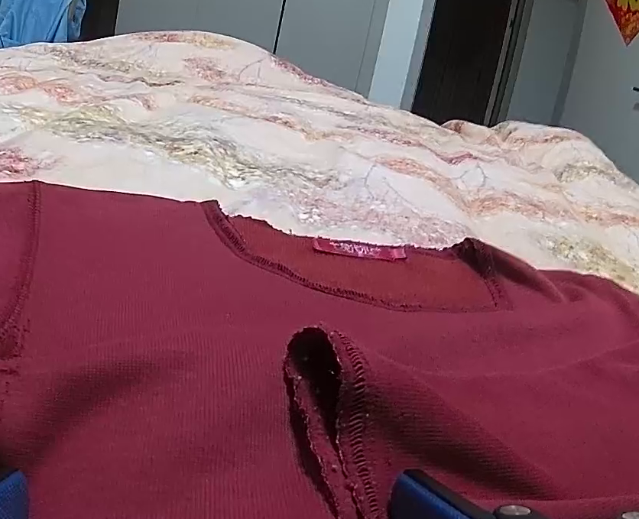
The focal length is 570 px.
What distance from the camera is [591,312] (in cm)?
31.2

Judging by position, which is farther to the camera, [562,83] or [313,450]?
[562,83]

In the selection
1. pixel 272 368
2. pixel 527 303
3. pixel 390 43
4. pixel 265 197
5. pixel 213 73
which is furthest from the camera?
pixel 390 43

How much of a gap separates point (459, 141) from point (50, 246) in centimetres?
102.0

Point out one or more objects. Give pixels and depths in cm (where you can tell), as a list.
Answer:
- pink label (358,249): 32.5 cm
- bed (127,118)
- dark red shirt (127,361): 15.2 cm

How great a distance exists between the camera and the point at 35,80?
2.253 feet

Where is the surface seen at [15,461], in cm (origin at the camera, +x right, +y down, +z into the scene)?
(-7.2, 4.7, 11.4)

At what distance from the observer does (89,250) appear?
0.749 ft

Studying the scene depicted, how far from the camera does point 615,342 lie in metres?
0.285

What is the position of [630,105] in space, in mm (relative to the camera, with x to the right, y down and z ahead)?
(1327, -677, 2057)

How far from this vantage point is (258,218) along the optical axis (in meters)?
0.357

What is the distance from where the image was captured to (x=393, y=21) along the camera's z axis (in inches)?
100.35

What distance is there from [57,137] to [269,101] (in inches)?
24.17

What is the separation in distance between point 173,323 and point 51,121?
1.163ft

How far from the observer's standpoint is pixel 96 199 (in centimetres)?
28.1

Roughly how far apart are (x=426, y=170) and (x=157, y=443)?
584 millimetres

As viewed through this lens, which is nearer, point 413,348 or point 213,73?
point 413,348

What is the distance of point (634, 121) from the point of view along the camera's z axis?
202.9 cm
